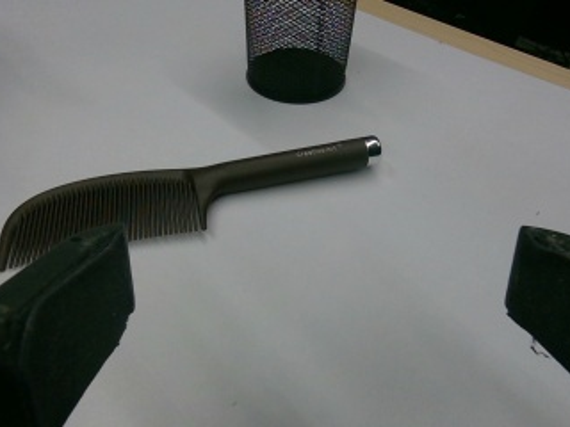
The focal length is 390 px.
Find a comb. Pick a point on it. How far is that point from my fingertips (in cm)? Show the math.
Where the fingertips would meet: at (316, 235), depth: about 11.2 cm
Comb: at (175, 194), depth: about 21.8 cm
Forward = object depth - fingertip depth = 21.8 - 11.2 = 10.6 cm
Right of the fingertips: about -7.1 cm
Down from the fingertips: about -1.7 cm
Straight-line distance = sqrt(forward^2 + right^2 + down^2) = sqrt(10.6^2 + (-7.1)^2 + (-1.7)^2) = 12.9 cm
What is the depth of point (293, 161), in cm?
22.8
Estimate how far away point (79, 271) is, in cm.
6.6
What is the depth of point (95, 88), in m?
0.31
